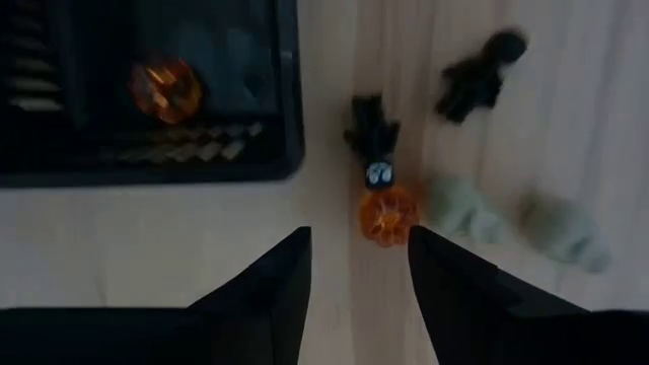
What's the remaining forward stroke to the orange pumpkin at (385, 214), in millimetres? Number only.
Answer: 19
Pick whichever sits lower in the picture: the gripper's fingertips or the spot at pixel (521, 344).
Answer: The spot at pixel (521, 344)
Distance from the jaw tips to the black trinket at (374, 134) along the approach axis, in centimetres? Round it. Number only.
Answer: 2
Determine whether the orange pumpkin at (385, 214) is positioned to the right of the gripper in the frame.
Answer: Yes
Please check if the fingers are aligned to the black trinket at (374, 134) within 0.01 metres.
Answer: No
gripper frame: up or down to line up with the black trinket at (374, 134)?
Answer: up
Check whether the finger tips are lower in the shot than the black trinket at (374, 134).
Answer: Yes
